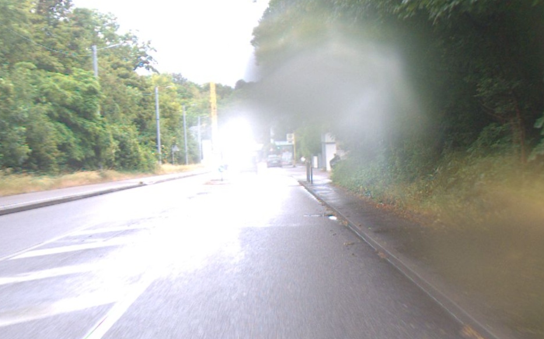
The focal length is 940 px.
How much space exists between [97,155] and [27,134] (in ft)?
44.6

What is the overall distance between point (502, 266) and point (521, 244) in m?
1.09

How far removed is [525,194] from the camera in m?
17.5

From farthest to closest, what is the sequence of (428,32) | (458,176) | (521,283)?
(458,176) > (428,32) > (521,283)

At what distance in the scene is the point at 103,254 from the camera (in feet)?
48.4

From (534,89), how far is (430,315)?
10344mm

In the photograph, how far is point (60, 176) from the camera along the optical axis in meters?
52.0

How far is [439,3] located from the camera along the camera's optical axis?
1377 cm

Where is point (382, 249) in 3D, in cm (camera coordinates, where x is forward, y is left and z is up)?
(1564, -181, -124)

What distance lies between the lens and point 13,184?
38.4 m

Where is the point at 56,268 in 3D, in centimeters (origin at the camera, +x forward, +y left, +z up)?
(1277, 295, -129)

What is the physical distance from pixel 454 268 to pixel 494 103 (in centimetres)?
743

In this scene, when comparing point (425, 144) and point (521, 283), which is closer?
point (521, 283)

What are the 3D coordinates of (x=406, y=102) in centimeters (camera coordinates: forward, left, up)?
(2909, -410, 195)

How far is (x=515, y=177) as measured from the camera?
18.0 meters

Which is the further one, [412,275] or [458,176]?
[458,176]

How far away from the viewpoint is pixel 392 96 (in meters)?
28.4

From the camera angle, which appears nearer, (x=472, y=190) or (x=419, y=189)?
(x=472, y=190)

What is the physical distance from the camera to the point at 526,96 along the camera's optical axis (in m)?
18.9

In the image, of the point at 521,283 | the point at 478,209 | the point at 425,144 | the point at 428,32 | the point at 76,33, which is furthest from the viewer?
the point at 76,33

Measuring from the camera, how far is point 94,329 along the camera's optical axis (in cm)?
836

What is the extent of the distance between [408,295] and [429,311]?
46.4 inches

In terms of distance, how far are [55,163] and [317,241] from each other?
3387 centimetres
